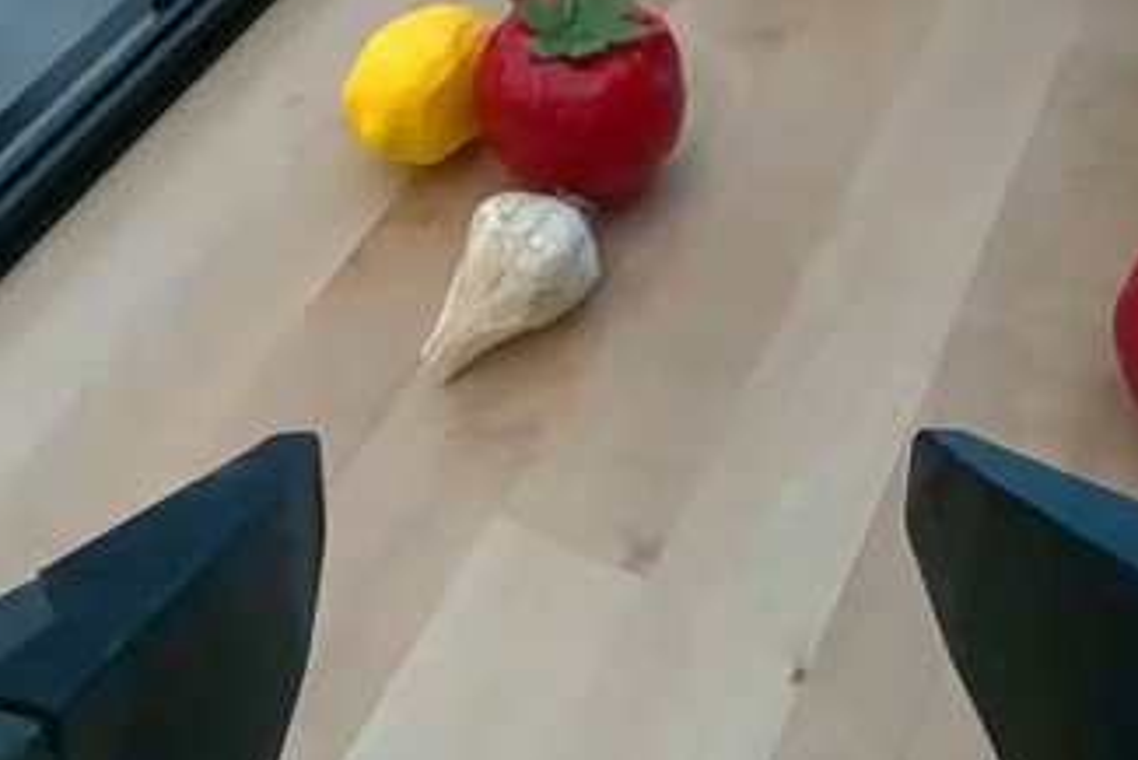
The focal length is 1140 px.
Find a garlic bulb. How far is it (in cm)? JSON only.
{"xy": [526, 271], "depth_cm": 33.3}
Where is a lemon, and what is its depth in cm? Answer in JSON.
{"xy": [411, 113], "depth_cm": 38.0}
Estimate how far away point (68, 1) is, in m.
1.926
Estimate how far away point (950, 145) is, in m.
0.383
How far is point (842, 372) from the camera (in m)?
0.334
